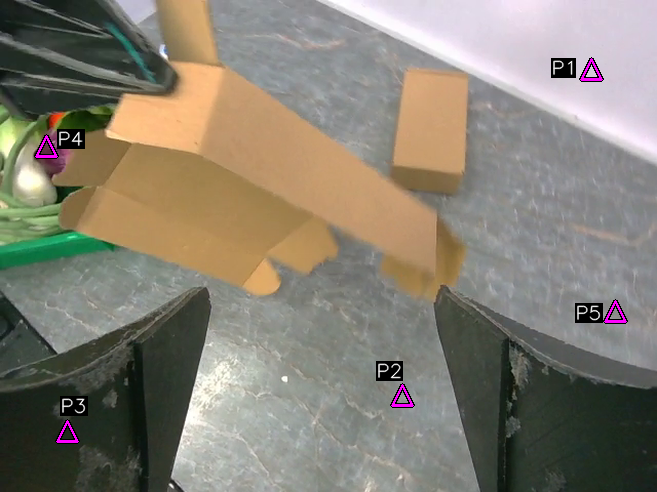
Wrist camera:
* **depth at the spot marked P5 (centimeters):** 47.6
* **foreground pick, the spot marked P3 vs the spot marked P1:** spot marked P3
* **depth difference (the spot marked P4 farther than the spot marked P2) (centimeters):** 6.7
